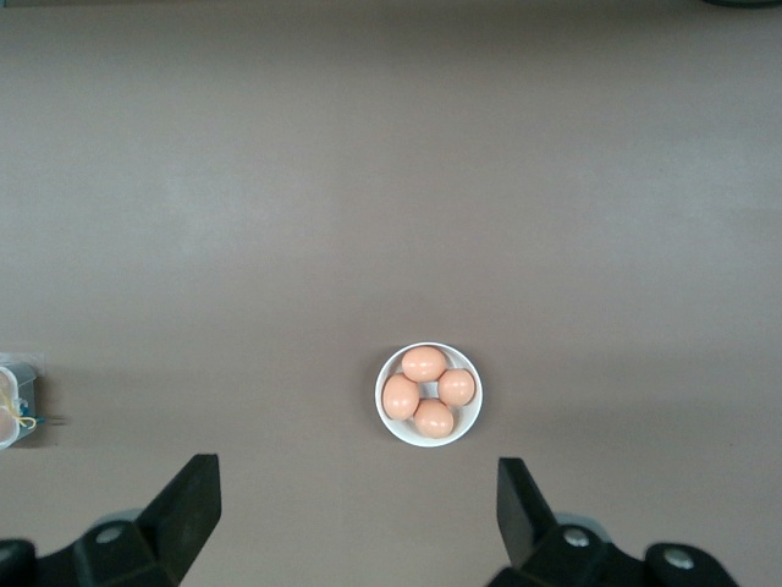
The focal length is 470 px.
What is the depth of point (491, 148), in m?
0.550
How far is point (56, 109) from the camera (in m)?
0.568
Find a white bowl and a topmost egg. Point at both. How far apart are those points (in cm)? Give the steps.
White bowl: at (403, 428), depth ≈ 53.8 cm
Topmost egg: at (424, 363), depth ≈ 52.1 cm
Difference across the image ≈ 7.9 cm
Depth difference = 53.8 − 52.1 = 1.7 cm
Total distance = √(difference across the image² + depth difference²) = √(7.9² + 1.7²) = 8.1 cm
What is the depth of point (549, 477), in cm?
57.4
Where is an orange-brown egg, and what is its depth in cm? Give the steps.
Position in the image: (433, 418)
Opposite edges: (414, 418), (453, 418)
Apparent size = 453 − 414 = 39 px
True size ≈ 4.3 cm
Distance = focal length × true size / apparent size = 470 × 4.3 / 39 = 51.8 cm
